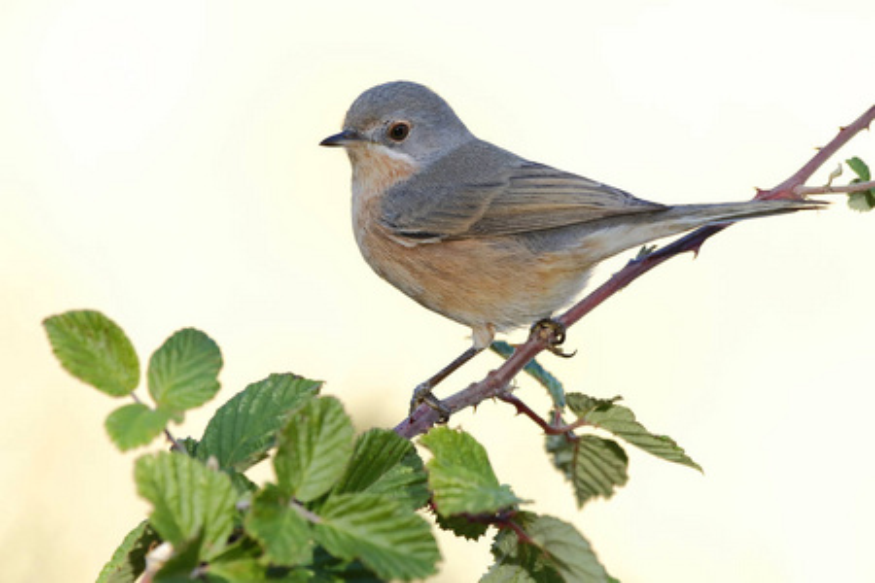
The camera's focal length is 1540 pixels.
**Question:** What is the true length of the bird near (487, 218), not its size in pixels?
(a) 0.888 metres (b) 0.458 metres (c) 0.122 metres (d) 0.236 metres
**Answer:** c

